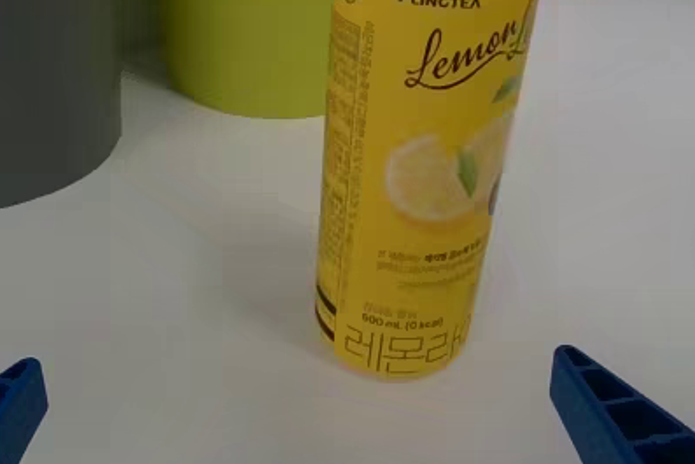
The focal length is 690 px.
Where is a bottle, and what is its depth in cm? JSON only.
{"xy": [421, 105], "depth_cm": 20.2}
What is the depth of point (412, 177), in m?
0.215
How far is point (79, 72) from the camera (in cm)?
35.0
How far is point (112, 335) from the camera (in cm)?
28.0
